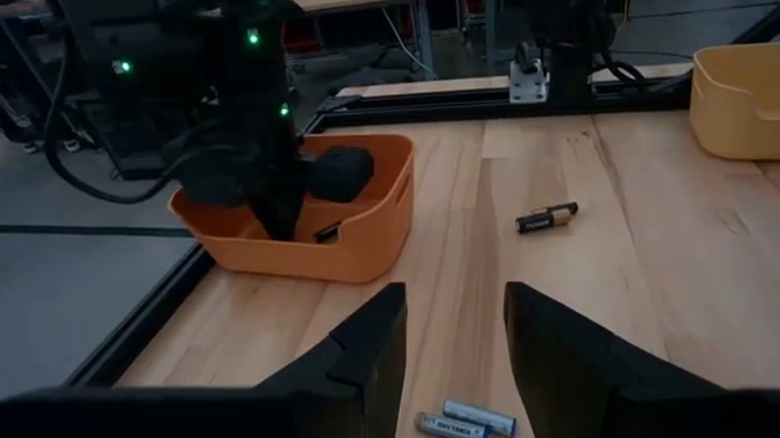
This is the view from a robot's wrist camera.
1. Which ways, and how much each, should the gripper shift so its fingertips land on the silvery blue-tipped battery at [501, 423]? Use a full sentence.
The displacement from the fingertips to the silvery blue-tipped battery at [501, 423] in the end-effector frame is 0.040 m to the right, 0.130 m down and 0.088 m forward.
2. how much do we shift the wrist sideways to center the fingers on the orange bin at [357, 256]
Use a full sentence.
The left/right displacement of the orange bin at [357, 256] relative to the tool tip is 0.055 m to the left.
3. Is the small dark battery at [535, 222] leftwards compared to the claw? Reply YES or NO.
NO.
4. How far does the small dark battery at [535, 222] lie from the point of view of this shot? Use a full sentence.
In camera coordinates, the small dark battery at [535, 222] has a depth of 0.376 m.
5. How far forward must the end effector still travel before its fingertips come level with the orange bin at [357, 256]? Use a full sentence.
In the pointing direction, the distance still to close between the jaws and the orange bin at [357, 256] is 0.200 m.
